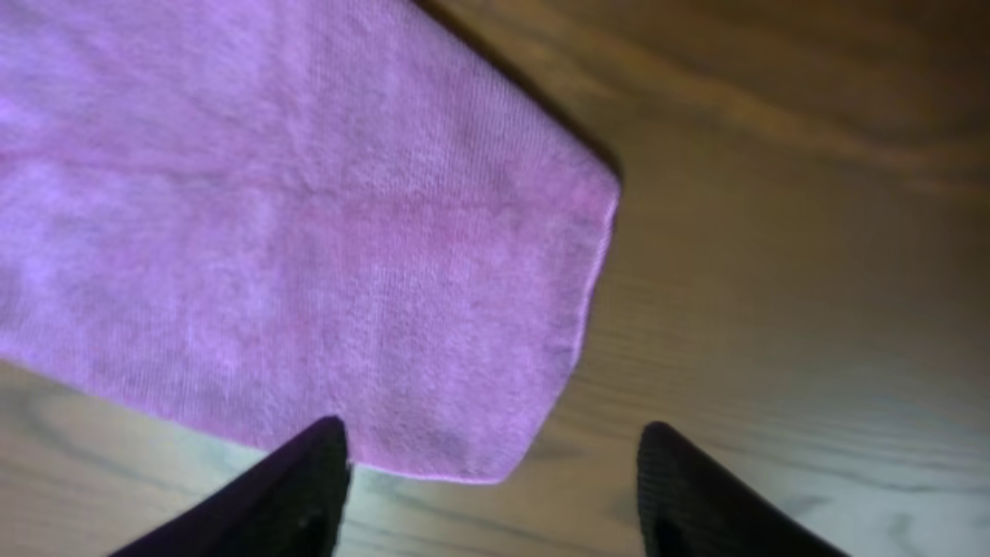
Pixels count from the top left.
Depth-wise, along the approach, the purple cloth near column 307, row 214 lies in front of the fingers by 14.8 centimeters.
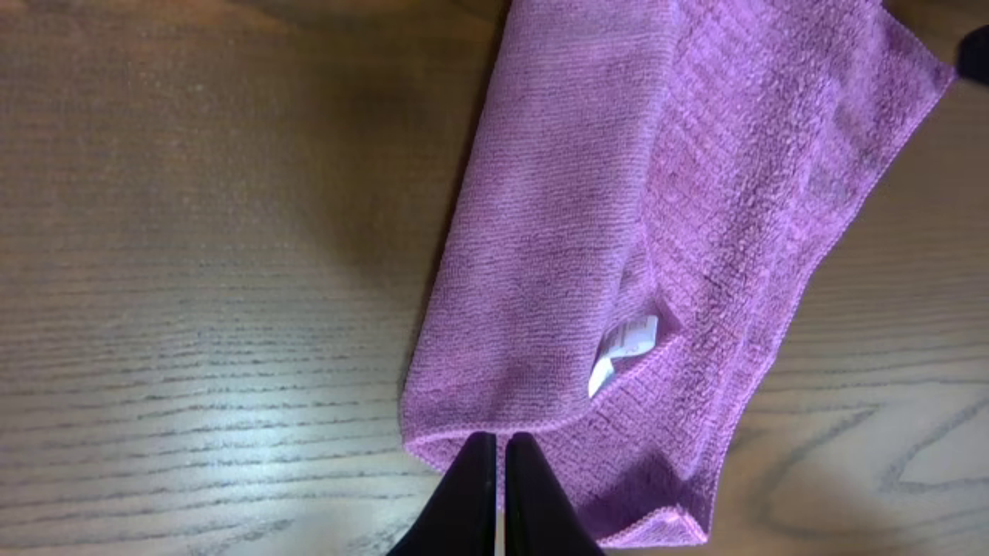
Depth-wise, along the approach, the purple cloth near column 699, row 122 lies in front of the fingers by 15.3 centimeters.
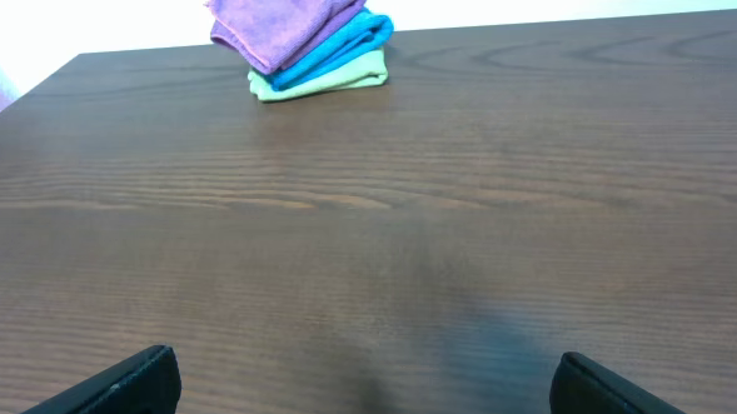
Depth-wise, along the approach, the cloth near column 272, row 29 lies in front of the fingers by 38.7 centimeters.
